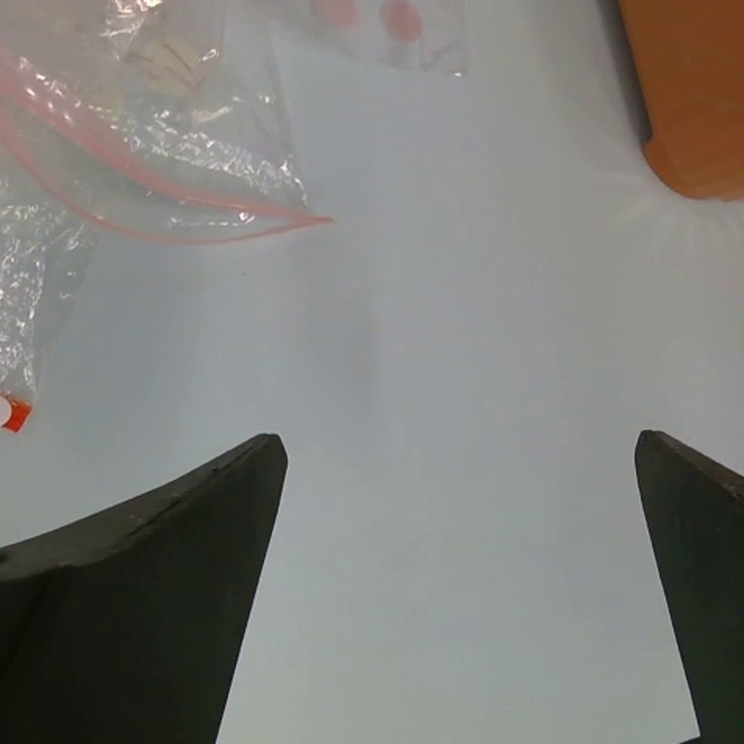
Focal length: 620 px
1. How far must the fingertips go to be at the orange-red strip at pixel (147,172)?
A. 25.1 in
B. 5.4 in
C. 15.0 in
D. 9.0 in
D. 9.0 in
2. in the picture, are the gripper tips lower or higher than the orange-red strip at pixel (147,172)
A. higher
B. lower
B. lower
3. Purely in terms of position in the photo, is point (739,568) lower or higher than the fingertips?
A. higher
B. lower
B. lower
